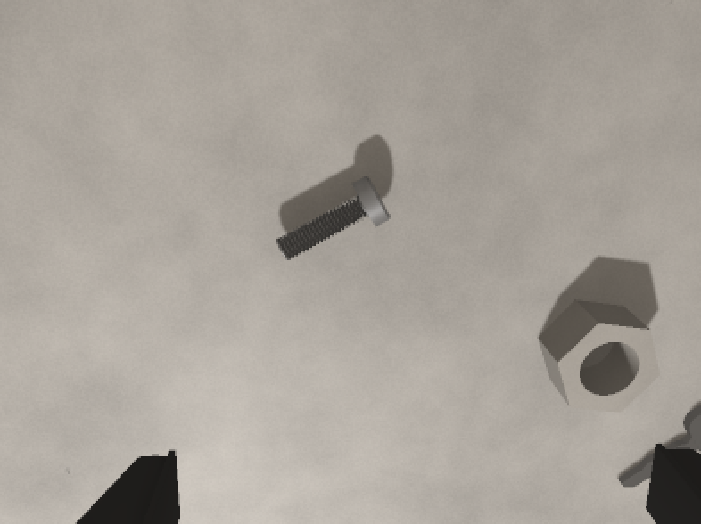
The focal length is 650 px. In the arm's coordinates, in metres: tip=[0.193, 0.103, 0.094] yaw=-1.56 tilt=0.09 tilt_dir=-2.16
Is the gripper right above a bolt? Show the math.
Bolt: at (336, 220)
Going straight down, the gripper lands at: (344, 234)
Error right in the image ~ -0.003 m
Error up in the image ~ 0.008 m
Image right, in the arm's axes = (cos(yaw), sin(yaw)) = (cos(-1.56), sin(-1.56)) = (0.011, -1.000)
Image up, in the arm's axes = (-sin(yaw), cos(yaw)) = (1.000, 0.011)
Move = error right * image right + error up * image up = -0.003 * (0.011, -1.000) + 0.008 * (1.000, 0.011) = (0.008, 0.003) m
Target = tip + move = (0.193, 0.103) + (0.008, 0.003) = (0.201, 0.106) m
Length of the move = sqrt(0.008**2 + 0.003**2) = 0.009 m
Lined up (within 0.02 m)? 0.009 < 0.02, so yes
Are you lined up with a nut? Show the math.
Nut: at (614, 369)
Going straight down, the gripper lands at: (344, 234)
Error right in the image ~ 0.094 m
Error up in the image ~ -0.051 m
Image right, in the arm's axes = (cos(yaw), sin(yaw)) = (cos(-1.56), sin(-1.56)) = (0.011, -1.000)
Image up, in the arm's axes = (-sin(yaw), cos(yaw)) = (1.000, 0.011)
Move = error right * image right + error up * image up = 0.094 * (0.011, -1.000) + (-0.051) * (1.000, 0.011) = (-0.050, -0.095) m
Target = tip + move = (0.193, 0.103) + (-0.050, -0.095) = (0.143, 0.008) m
Length of the move = sqrt((-0.050)**2 + (-0.095)**2) = 0.107 m
Lined up (within 0.02 m)? 0.107 >= 0.02, so no
